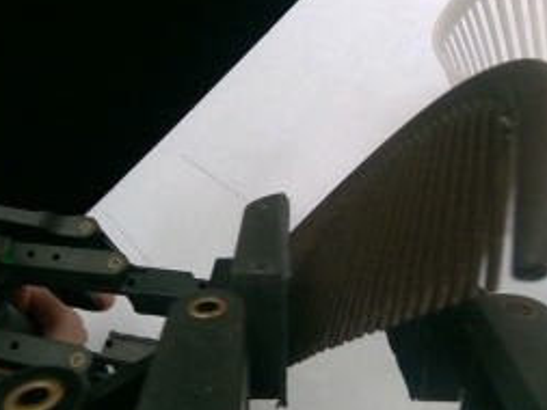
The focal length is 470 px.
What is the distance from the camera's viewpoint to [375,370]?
258mm

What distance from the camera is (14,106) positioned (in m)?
0.902

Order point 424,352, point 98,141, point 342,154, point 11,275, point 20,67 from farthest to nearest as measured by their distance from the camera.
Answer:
point 98,141 → point 20,67 → point 342,154 → point 11,275 → point 424,352

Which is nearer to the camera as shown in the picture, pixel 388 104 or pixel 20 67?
pixel 388 104

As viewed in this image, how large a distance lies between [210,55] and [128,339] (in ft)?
3.320

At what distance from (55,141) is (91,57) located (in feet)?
0.605

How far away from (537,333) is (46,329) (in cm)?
21.4

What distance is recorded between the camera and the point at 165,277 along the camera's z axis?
184 millimetres

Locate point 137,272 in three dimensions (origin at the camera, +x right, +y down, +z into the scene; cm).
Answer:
(-5.3, 2.7, 18.5)

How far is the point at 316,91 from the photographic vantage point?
43.1 centimetres

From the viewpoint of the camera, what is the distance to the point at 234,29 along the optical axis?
44.01 inches

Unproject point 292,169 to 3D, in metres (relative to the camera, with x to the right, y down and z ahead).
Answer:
(0.017, -0.029, 0.388)

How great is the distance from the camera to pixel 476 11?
26.8 centimetres

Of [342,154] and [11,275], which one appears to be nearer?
[11,275]

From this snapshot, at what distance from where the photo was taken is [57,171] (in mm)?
979

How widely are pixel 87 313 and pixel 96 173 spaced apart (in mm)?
672

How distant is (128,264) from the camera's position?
0.184 metres

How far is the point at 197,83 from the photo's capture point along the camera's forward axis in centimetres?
109.8

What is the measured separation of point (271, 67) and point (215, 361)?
461mm

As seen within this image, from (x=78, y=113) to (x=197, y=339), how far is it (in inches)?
39.47

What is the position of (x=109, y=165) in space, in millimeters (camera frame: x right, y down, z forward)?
(-357, -87, 1038)

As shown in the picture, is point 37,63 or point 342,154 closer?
point 342,154

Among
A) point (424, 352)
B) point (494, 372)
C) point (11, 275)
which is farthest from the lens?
point (11, 275)
